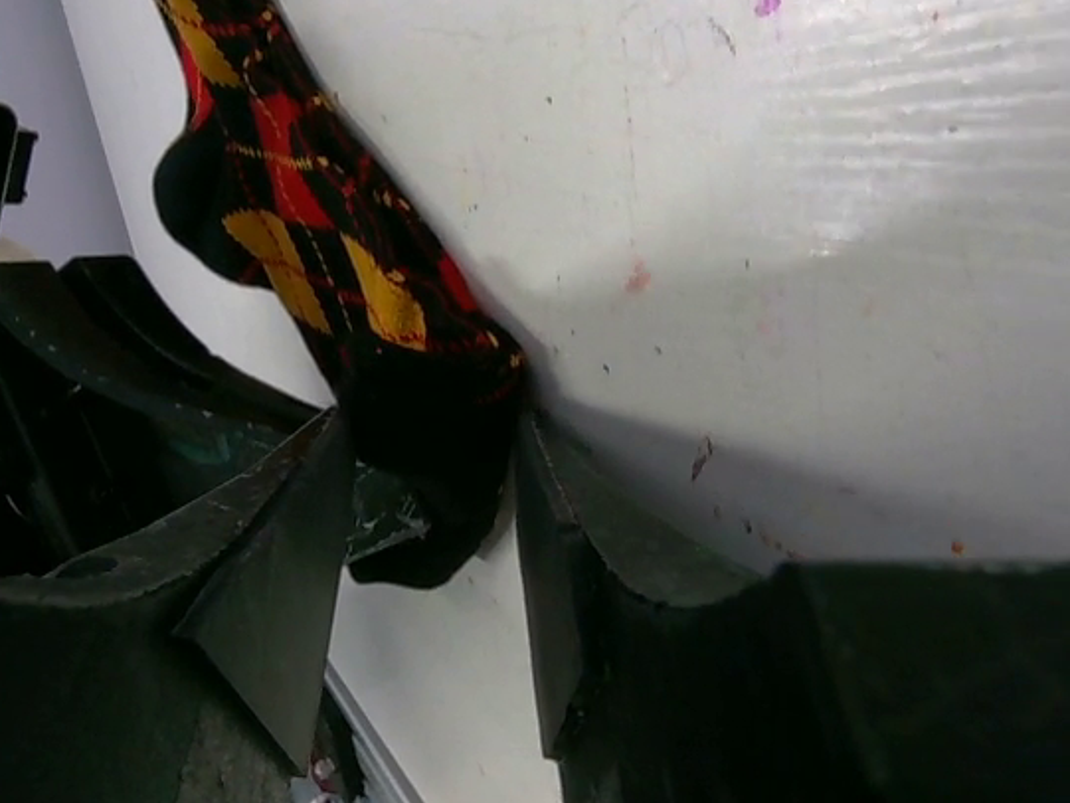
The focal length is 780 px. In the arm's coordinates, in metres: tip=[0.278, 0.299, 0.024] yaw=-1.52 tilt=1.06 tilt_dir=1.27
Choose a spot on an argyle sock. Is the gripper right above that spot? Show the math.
Argyle sock: at (271, 192)
Spot straight below the gripper: (506, 400)
Gap right in the picture ≈ -0.090 m
Gap up in the picture ≈ 0.017 m
Picture right, in the arm's axes = (cos(yaw), sin(yaw)) = (cos(-1.52), sin(-1.52)) = (0.051, -0.999)
Picture up, in the arm's axes = (-sin(yaw), cos(yaw)) = (0.999, 0.051)
Move = gap right × picture right + gap up × picture up = -0.090 × (0.051, -0.999) + 0.017 × (0.999, 0.051) = (0.012, 0.091) m
New position = tip + move = (0.278, 0.299) + (0.012, 0.091) = (0.290, 0.390) m
Distance to move = √(0.012² + 0.091²) = 0.092 m
Lined up (within 0.02 m)? 0.092 ≥ 0.02, so no
